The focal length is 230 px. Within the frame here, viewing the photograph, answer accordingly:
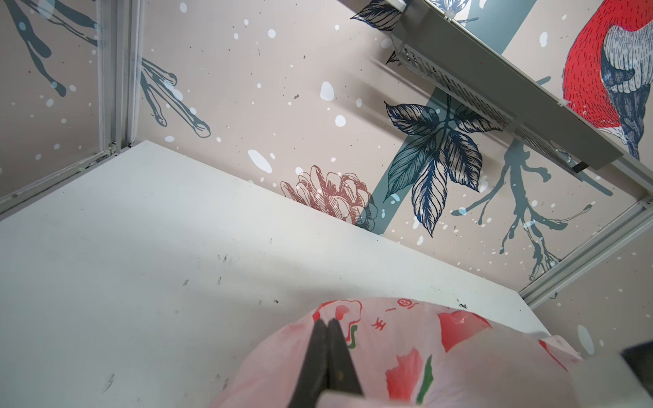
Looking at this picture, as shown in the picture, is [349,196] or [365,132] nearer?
[365,132]

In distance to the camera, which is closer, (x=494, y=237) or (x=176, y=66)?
(x=176, y=66)

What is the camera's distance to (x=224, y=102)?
1.523 ft

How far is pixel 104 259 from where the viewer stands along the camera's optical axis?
0.28 meters

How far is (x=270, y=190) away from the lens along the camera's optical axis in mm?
560

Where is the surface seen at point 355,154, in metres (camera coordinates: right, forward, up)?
(0.070, 0.532, 0.096)

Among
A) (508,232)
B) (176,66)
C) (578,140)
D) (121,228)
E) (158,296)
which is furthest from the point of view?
(508,232)

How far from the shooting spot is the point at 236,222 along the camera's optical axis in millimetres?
418

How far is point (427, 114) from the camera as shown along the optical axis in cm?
49.4

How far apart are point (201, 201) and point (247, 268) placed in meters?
0.15

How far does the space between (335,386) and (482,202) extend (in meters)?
0.69

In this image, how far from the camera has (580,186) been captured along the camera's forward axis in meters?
0.58

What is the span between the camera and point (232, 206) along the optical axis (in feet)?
1.46

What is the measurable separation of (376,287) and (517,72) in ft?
1.28

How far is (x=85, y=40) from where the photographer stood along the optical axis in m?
0.35

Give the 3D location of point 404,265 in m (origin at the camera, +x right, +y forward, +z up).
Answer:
(0.194, 0.564, -0.152)

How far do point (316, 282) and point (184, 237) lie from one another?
220 mm

